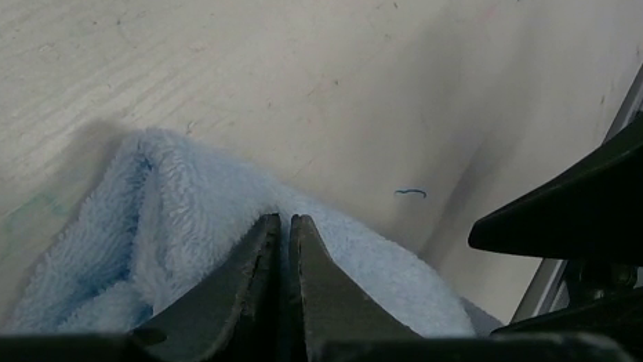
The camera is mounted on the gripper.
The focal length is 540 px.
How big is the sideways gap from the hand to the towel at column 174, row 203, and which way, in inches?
Seen from the wrist camera, the towel at column 174, row 203 is offset from the fingertips by 1.1 in to the left.
